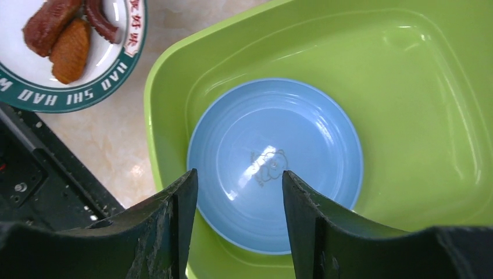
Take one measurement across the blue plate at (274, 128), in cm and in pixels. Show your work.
Physical size ≈ 20.1 cm
Edge pixels: (201, 213), (343, 111)
Size in pixels = √((343 - 201)² + (213 - 111)²) = 175 px
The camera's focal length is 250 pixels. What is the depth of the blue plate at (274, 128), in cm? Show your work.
Depth = focal length × physical size / size in pixels = 250 × 20.1 / 175 = 28.7 cm
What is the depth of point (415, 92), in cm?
29.2
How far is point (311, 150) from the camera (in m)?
0.306
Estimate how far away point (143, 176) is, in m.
0.344
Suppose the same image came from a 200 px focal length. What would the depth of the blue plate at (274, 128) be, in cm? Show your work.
Depth = focal length × physical size / size in pixels = 200 × 20.1 / 175 = 23.0 cm
